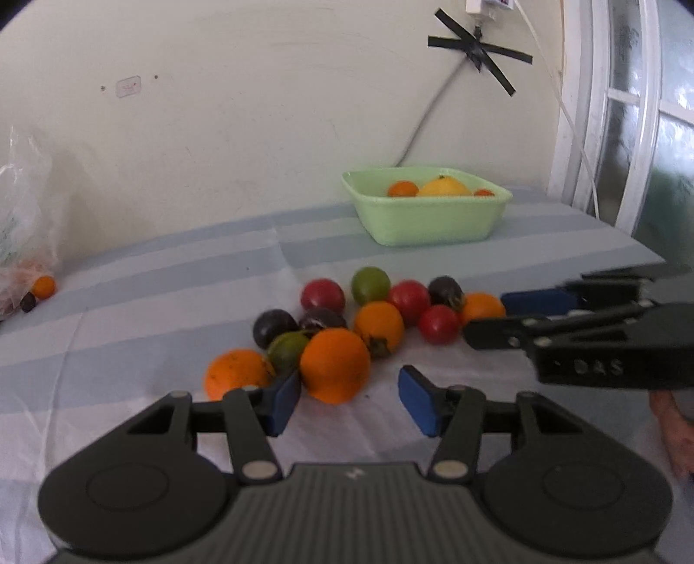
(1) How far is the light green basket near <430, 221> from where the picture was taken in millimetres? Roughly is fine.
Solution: 304
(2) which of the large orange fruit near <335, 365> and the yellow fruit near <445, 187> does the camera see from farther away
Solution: yellow fruit
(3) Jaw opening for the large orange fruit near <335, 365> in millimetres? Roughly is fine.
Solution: 34
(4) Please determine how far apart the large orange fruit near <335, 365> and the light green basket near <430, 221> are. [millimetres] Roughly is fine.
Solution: 209
